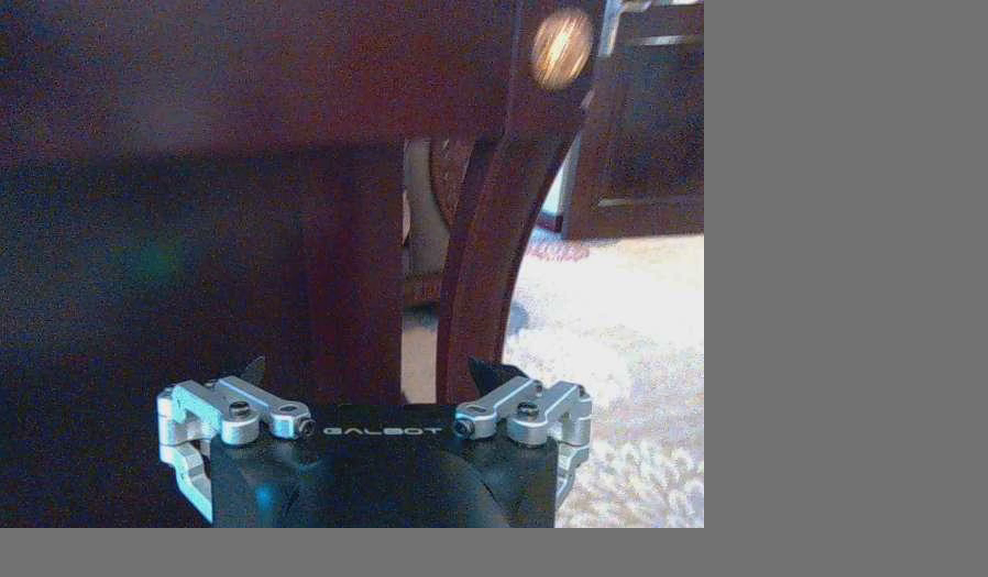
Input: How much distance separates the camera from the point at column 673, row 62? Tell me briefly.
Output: 1.66 metres or so.
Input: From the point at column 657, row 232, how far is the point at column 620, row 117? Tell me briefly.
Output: ~0.57 metres
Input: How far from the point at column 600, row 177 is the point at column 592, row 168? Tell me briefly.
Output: My estimate is 0.06 metres.
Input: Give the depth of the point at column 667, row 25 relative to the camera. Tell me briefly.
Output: Roughly 1.61 metres from the viewpoint.
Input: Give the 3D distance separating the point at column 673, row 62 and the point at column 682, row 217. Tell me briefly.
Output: I get 0.66 metres.
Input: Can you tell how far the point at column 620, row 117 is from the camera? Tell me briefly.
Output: Roughly 1.74 metres from the viewpoint.
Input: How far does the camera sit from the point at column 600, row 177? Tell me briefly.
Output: I'd say 1.84 metres.
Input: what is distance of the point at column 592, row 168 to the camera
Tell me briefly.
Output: 1.83 metres.
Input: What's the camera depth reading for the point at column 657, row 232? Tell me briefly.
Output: I'd say 1.93 metres.
